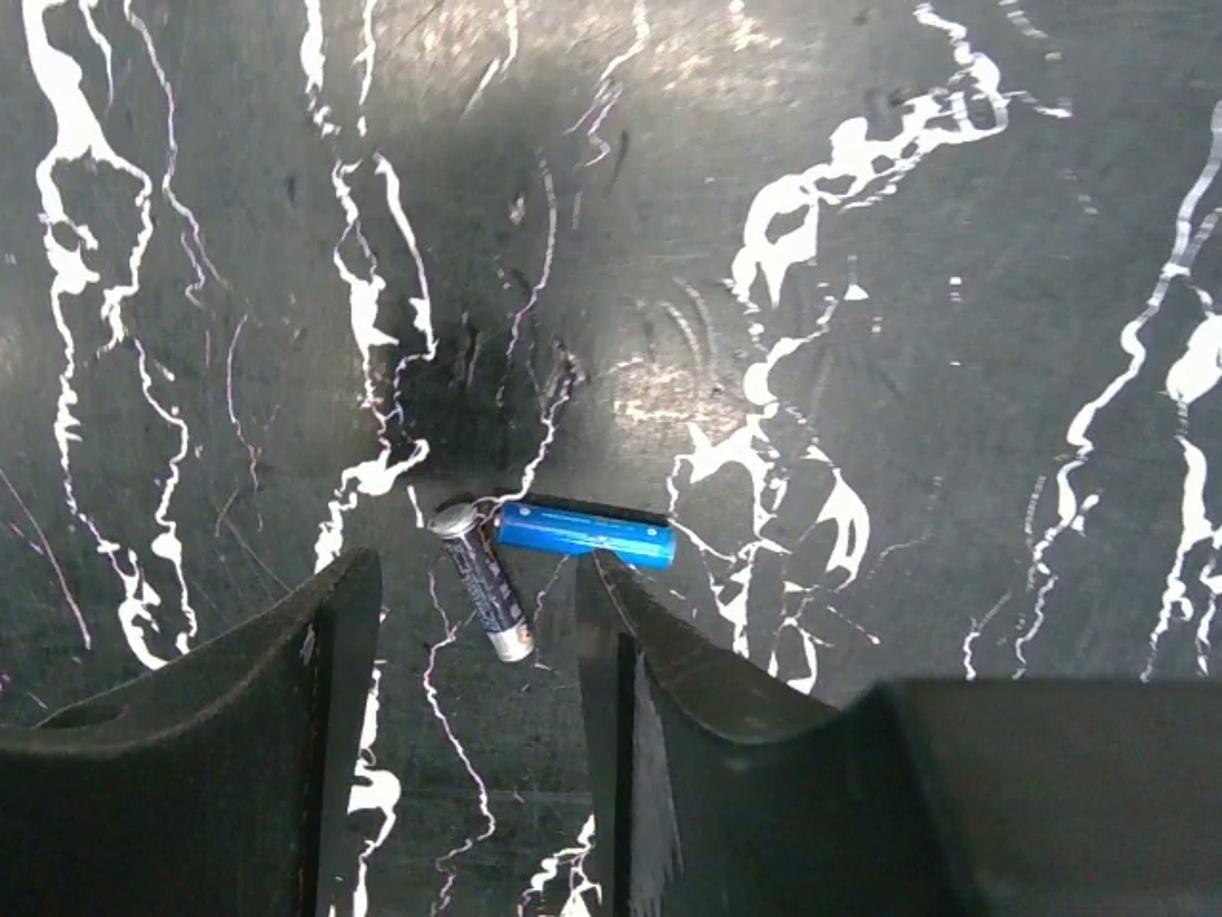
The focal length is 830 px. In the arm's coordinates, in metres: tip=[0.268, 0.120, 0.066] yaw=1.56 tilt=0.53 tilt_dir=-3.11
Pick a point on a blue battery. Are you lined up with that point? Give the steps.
Blue battery: at (552, 530)
Spot straight below the gripper: (486, 465)
Offset right in the image ~ 0.016 m
Offset up in the image ~ -0.014 m
Image right, in the arm's axes = (cos(yaw), sin(yaw)) = (cos(1.56), sin(1.56)) = (0.011, 1.000)
Image up, in the arm's axes = (-sin(yaw), cos(yaw)) = (-1.000, 0.011)
Move = offset right * image right + offset up * image up = 0.016 * (0.011, 1.000) + (-0.014) * (-1.000, 0.011) = (0.014, 0.016) m
New position = tip + move = (0.268, 0.120) + (0.014, 0.016) = (0.282, 0.136) m
Length of the move = sqrt(0.014**2 + 0.016**2) = 0.021 m
Lined up (within 0.02 m)? 0.021 >= 0.02, so no
